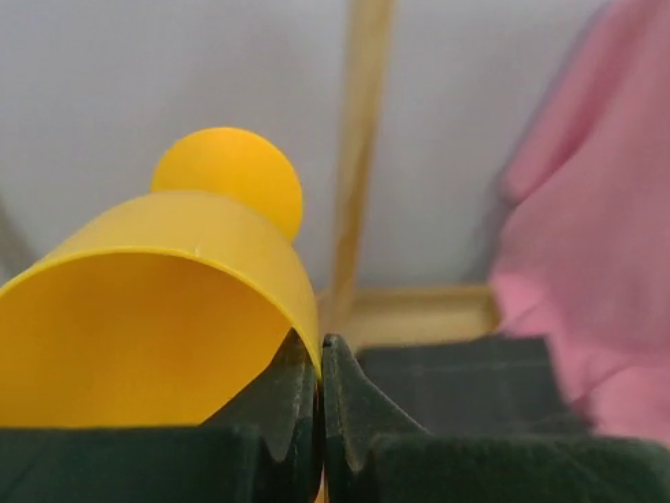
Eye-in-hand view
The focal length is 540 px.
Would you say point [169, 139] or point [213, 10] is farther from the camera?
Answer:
Point [169, 139].
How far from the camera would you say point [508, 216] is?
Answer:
665 mm.
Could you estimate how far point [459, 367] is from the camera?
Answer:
648 mm.
